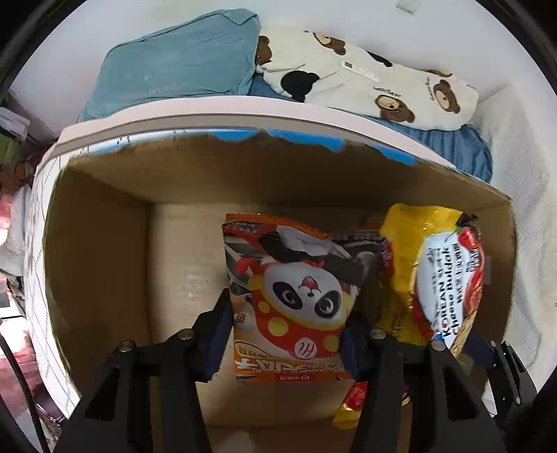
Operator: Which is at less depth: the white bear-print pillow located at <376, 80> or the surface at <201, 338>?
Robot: surface at <201, 338>
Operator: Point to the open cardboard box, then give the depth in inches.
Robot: <104, 265>, 4.1 inches
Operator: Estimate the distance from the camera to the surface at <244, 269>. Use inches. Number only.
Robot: 3.6
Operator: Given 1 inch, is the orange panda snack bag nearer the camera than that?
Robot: No.
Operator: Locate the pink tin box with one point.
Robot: Pink tin box not visible.
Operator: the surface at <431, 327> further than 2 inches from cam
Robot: Yes.
